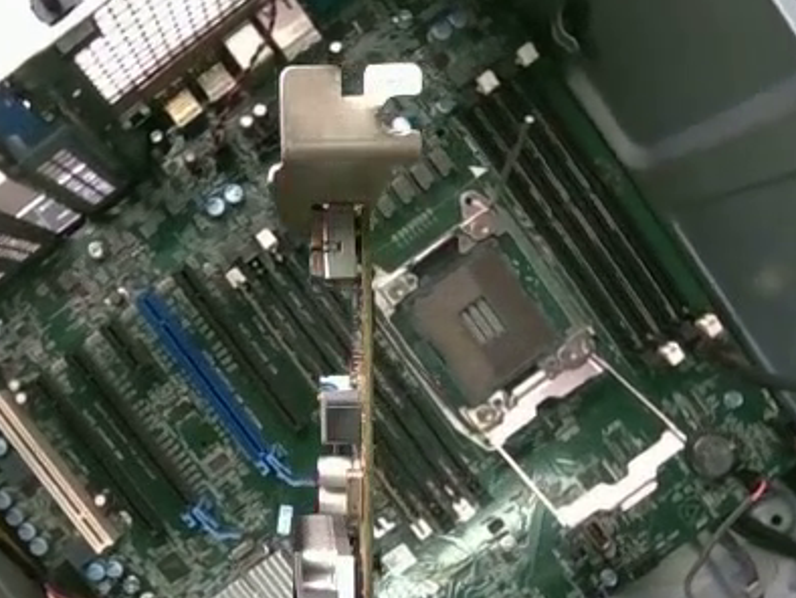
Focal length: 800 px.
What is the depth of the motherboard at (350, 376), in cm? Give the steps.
Physical size ≈ 30.8 cm
Opposite edges: (90, 588), (615, 162)
Size in pixels = √((615 - 90)² + (588 - 162)²) = 676 px
Distance from the camera = focal length × physical size / size in pixels = 800 × 30.8 / 676 = 36.4 cm
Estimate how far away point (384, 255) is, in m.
0.358
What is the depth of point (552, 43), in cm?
34.1
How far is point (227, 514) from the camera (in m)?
0.369
